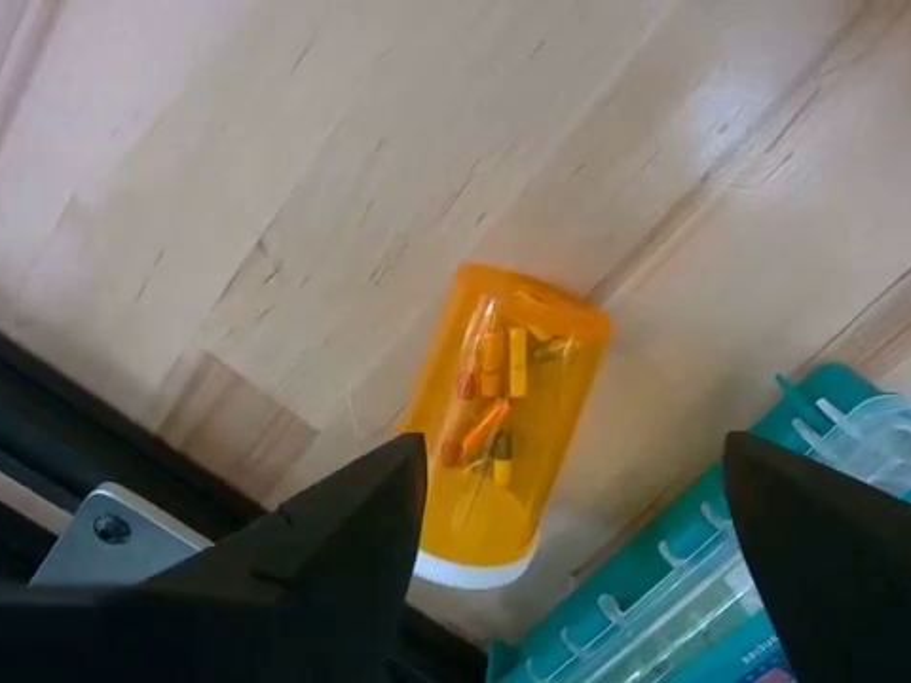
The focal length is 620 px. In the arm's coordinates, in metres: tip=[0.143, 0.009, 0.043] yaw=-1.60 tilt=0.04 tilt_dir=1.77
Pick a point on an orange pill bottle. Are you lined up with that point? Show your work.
Orange pill bottle: at (520, 338)
Where the gripper would land: (573, 364)
Gap right in the image ~ -0.013 m
Gap up in the image ~ 0.005 m
Image right, in the arm's axes = (cos(yaw), sin(yaw)) = (cos(-1.60), sin(-1.60)) = (-0.029, -1.000)
Image up, in the arm's axes = (-sin(yaw), cos(yaw)) = (1.000, -0.029)
Move = gap right * image right + gap up * image up = -0.013 * (-0.029, -1.000) + 0.005 * (1.000, -0.029) = (0.005, 0.013) m
Goal = tip + move = (0.143, 0.009) + (0.005, 0.013) = (0.148, 0.022) m
Distance to move = sqrt(0.005**2 + 0.013**2) = 0.014 m
Lined up (within 0.02 m)? 0.014 < 0.02, so yes
